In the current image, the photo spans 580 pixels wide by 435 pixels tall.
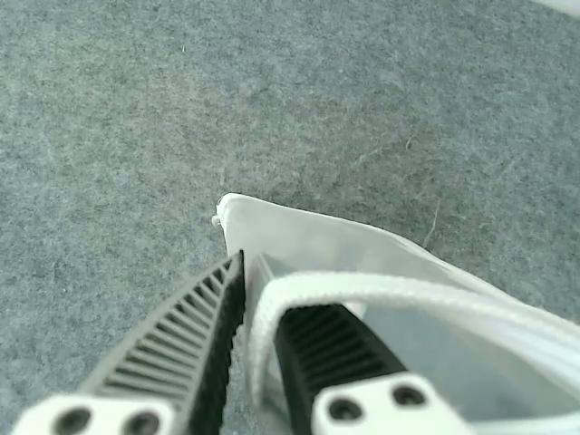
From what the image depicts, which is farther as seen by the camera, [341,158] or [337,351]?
[341,158]

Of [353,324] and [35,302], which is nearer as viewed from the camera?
[353,324]

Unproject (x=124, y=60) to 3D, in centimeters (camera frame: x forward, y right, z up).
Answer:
(31.1, -12.5, 12.2)

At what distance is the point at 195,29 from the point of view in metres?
0.323

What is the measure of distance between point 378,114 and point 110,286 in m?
0.236

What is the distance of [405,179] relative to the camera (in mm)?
316

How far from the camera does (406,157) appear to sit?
12.60 inches

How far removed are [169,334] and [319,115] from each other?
0.818 feet

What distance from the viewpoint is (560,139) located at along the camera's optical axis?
0.340 metres

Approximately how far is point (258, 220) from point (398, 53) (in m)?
0.186

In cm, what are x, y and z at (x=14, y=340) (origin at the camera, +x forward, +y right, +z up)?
(27.1, -18.2, -7.9)

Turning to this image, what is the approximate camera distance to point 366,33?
33.9 cm

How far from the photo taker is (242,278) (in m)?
0.136

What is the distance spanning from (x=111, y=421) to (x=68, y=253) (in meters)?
0.241

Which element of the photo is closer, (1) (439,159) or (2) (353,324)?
(2) (353,324)

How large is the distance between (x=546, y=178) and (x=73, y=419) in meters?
0.363

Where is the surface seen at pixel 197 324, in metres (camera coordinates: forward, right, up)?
(0.104, -0.023, -0.026)

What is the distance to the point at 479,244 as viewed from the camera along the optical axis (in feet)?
1.011

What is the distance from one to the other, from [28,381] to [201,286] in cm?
22.0

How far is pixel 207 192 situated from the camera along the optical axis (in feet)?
0.975

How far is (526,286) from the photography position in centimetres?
30.2
